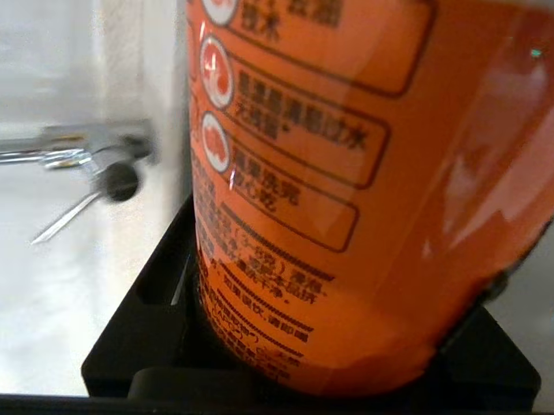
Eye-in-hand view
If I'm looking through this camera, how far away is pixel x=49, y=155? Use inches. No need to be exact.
Approximately 14 inches.
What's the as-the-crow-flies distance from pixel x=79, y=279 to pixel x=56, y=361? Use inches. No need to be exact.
I'd say 7 inches.
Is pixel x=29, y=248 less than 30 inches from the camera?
Yes.
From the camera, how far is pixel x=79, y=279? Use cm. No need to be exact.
Around 52 centimetres.
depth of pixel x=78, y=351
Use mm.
It's 592 millimetres away.
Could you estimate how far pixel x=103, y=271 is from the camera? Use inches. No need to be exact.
Its depth is about 21 inches.
